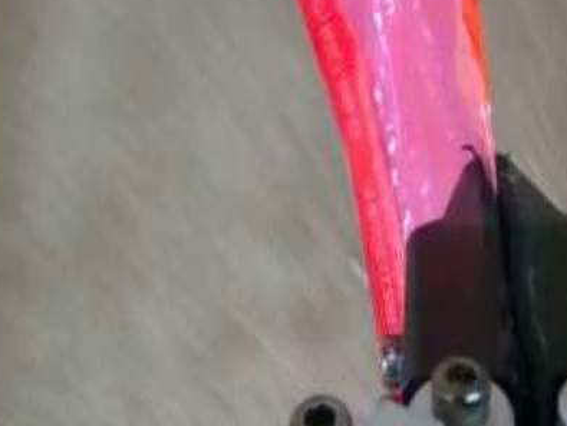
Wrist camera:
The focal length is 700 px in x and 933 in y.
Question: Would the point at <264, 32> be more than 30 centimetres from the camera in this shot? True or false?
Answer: true

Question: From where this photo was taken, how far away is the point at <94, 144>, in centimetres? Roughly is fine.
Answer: Close to 43 centimetres.

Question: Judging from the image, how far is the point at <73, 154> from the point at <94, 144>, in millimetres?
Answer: That's roughly 16 millimetres.

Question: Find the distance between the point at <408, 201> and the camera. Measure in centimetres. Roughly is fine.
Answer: The point at <408, 201> sits about 15 centimetres away.

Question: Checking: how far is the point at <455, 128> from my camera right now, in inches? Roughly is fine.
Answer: I'd say 6 inches.

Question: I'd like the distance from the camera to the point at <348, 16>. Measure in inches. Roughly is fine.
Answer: About 6 inches.

